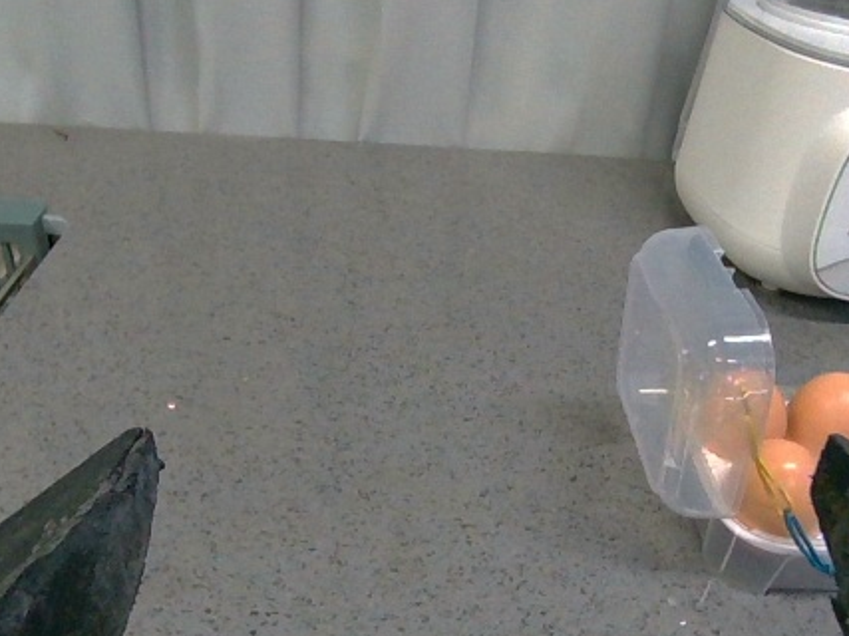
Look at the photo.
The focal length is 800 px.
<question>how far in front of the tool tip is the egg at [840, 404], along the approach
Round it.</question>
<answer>approx. 0.22 m</answer>
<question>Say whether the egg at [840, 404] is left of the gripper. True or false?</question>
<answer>false</answer>
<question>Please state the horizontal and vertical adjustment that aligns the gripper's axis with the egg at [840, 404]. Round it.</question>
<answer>right by 0.19 m / down by 0.15 m</answer>
